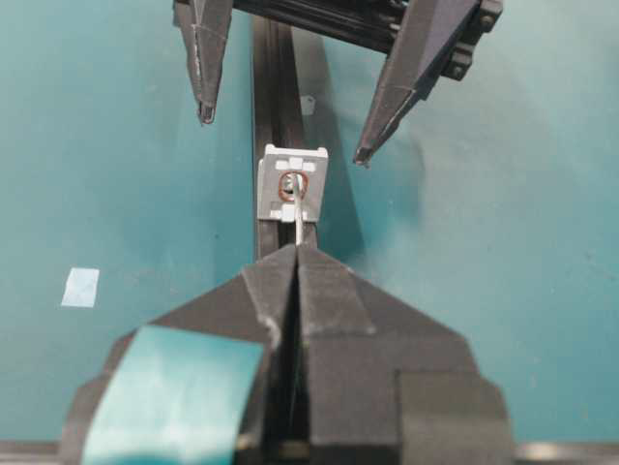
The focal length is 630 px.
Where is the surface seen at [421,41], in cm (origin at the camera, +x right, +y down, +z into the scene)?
(3.4, -5.8, 18.3)

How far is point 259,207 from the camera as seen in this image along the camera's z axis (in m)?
0.21

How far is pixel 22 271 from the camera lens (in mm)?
229

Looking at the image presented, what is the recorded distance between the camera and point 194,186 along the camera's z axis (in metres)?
0.28

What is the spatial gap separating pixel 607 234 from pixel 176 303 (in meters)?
0.20

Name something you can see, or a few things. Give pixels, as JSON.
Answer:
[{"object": "thin wire", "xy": [298, 223]}]

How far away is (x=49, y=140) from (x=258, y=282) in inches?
8.18

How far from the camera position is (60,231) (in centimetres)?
24.6

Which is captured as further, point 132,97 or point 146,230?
point 132,97

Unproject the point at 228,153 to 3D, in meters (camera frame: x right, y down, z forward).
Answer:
(-0.036, -0.041, 0.295)

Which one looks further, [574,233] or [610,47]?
[610,47]

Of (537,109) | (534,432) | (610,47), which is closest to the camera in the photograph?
(534,432)

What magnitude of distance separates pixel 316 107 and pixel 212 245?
119mm

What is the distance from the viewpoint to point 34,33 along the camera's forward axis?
0.35 meters

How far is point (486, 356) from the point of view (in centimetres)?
22.9

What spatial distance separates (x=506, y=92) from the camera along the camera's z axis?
0.37 metres

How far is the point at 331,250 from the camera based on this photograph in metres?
0.26

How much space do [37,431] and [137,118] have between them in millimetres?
166
